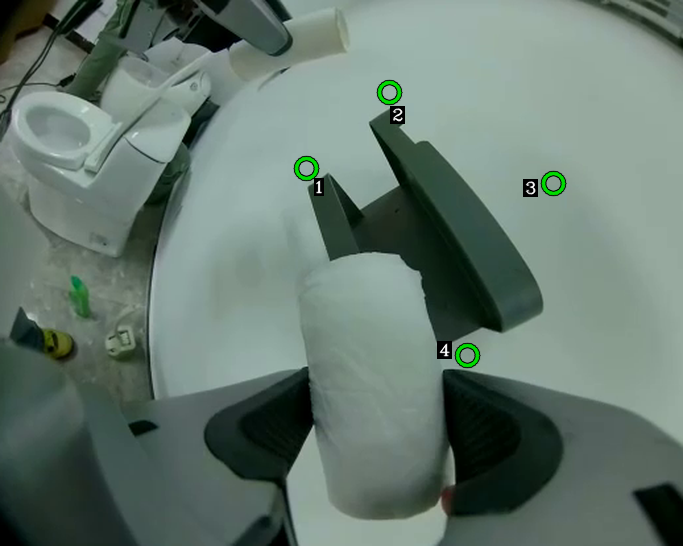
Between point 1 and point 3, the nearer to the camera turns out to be point 3.
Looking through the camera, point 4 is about 14.0cm away.
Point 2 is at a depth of 26.9cm.
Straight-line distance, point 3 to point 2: 30.1cm.
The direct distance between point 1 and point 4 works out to 34.7cm.
